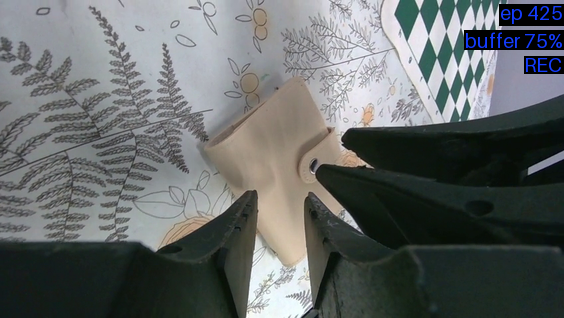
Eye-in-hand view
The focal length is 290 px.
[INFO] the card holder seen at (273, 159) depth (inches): 6.4
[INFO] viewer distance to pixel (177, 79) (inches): 5.2
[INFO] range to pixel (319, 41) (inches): 7.6
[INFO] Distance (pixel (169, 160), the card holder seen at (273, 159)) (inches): 2.2
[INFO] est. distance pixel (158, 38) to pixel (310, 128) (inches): 3.8
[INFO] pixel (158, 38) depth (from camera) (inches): 4.9
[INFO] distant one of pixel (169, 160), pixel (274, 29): pixel (274, 29)
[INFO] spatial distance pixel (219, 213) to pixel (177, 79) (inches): 3.0
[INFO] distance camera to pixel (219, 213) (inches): 6.4
